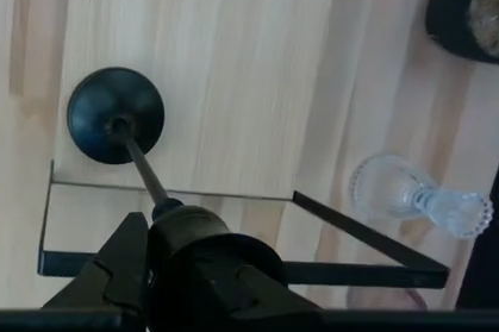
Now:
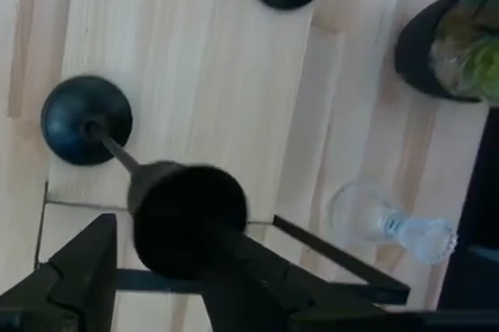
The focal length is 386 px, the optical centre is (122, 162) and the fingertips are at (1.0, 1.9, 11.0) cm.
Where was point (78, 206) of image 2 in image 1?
[84, 186]
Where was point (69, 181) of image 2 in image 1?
[76, 161]
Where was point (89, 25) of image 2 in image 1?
out of view
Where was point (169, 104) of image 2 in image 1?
[181, 79]
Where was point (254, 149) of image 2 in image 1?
[272, 134]
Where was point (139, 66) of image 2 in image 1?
[149, 38]
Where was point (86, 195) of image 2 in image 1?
[93, 175]
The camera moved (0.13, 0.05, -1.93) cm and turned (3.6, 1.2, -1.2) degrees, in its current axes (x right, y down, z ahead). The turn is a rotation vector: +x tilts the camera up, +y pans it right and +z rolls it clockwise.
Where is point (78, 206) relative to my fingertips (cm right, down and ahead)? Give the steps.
Same point in image 1: (84, 186)
Lens distortion: small
With the camera's turn undone = (84, 186) rotated by (-3.6, -1.2, 1.2) degrees = (75, 210)
Parallax in y = 210 - 206 = 4 px, too small to triangulate
Depth by eye ~ 34.0 cm
Right of the camera = (x - centre x) * depth / focal length = (78 - 122) * 34.0 / 386 = -3.9 cm
Down from the camera = (y - centre y) * depth / focal length = (206 - 162) * 34.0 / 386 = 3.9 cm
Offset = (right, down, depth) - fingertips = (-3.9, 3.9, 34.0) - (1.0, 1.9, 11.0) = (-4.9, 2.0, 23.0) cm
Between the fingers? no
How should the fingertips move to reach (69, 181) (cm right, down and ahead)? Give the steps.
Same point in image 1: (76, 161)
Lens distortion: small
With the camera's turn undone = (76, 161) rotated by (-3.6, -1.2, 1.2) degrees = (67, 184)
Parallax in y = 184 - 181 = 3 px, too small to triangulate
Depth by eye ~ 32.8 cm
Right of the camera = (x - centre x) * depth / focal length = (69 - 122) * 32.8 / 386 = -4.5 cm
Down from the camera = (y - centre y) * depth / focal length = (181 - 162) * 32.8 / 386 = 1.6 cm
Offset = (right, down, depth) - fingertips = (-4.5, 1.6, 32.8) - (1.0, 1.9, 11.0) = (-5.5, -0.3, 21.8) cm
Between the fingers? no
